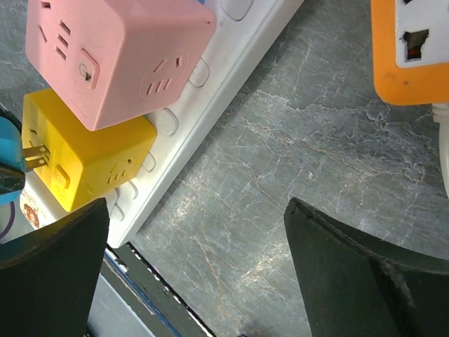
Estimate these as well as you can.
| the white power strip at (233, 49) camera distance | 15.0 cm |
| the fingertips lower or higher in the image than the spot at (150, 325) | higher |
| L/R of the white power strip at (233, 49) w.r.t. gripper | right |
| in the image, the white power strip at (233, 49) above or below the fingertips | above |
